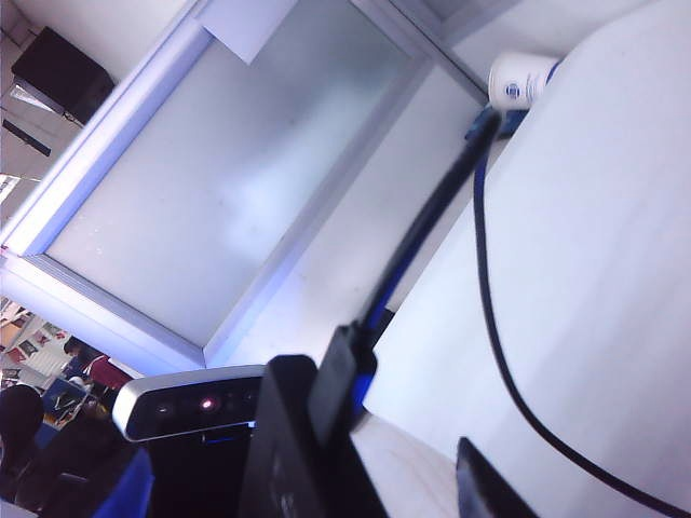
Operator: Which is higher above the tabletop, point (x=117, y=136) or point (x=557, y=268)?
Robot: point (x=117, y=136)
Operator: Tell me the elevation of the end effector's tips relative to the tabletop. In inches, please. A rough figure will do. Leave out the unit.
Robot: 7
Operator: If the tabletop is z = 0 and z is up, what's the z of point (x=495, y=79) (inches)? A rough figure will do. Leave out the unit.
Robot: 1
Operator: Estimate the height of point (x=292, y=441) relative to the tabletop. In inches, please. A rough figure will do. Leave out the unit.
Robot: 7
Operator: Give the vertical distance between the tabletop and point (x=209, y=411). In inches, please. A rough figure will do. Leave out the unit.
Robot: 6
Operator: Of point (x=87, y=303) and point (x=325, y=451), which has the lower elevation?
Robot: point (x=325, y=451)
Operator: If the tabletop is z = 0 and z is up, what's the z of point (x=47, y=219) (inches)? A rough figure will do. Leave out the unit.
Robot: 14
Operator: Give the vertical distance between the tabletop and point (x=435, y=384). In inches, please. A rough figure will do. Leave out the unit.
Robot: 0
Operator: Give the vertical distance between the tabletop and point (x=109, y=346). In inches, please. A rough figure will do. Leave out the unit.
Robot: 8
